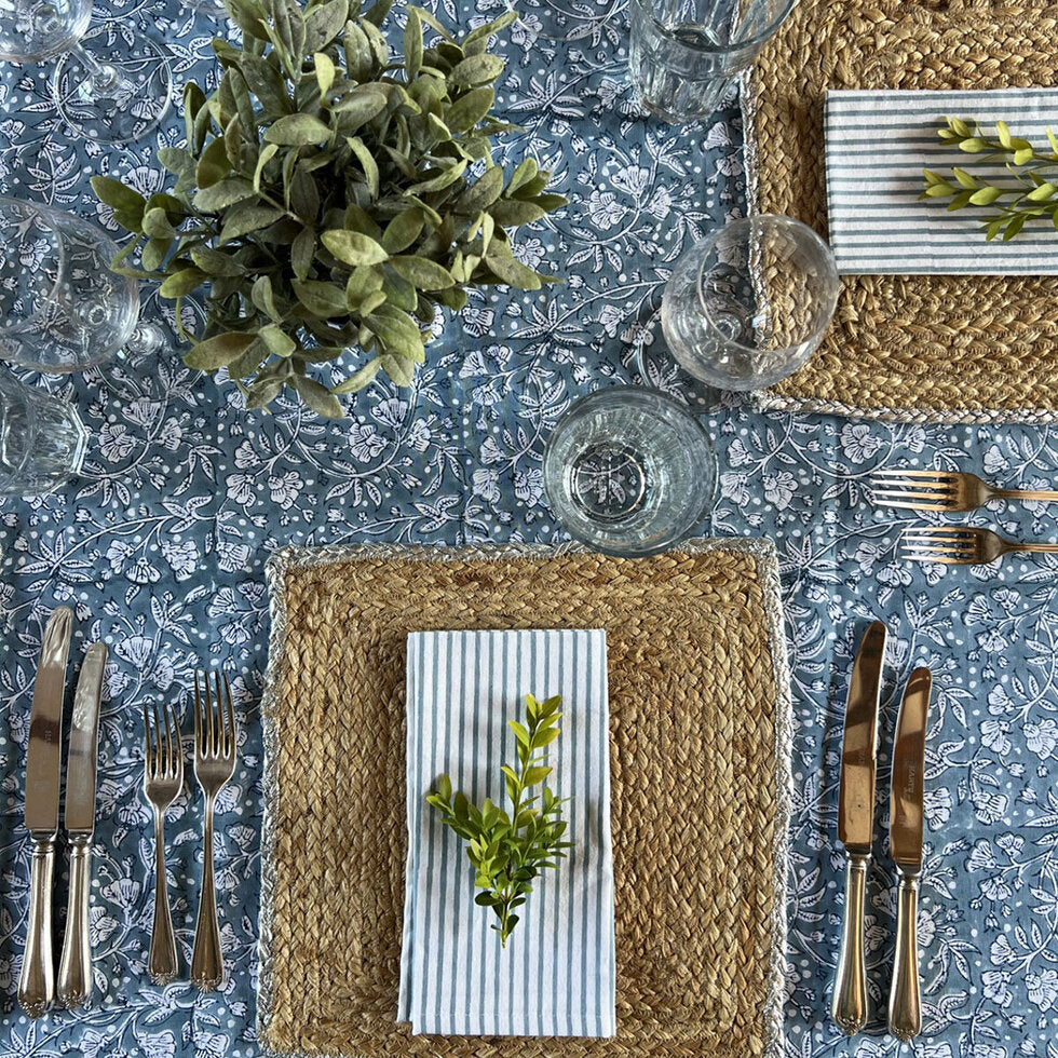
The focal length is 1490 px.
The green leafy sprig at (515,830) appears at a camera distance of 85.4 cm.
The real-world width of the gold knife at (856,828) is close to 1.9 cm.
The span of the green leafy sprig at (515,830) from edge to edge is 8.1 cm.
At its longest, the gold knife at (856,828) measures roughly 24.1 cm.
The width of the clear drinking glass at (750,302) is 9.3 cm.
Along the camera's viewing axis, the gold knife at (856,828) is 86.7 cm out.
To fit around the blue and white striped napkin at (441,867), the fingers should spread 11.7 cm.
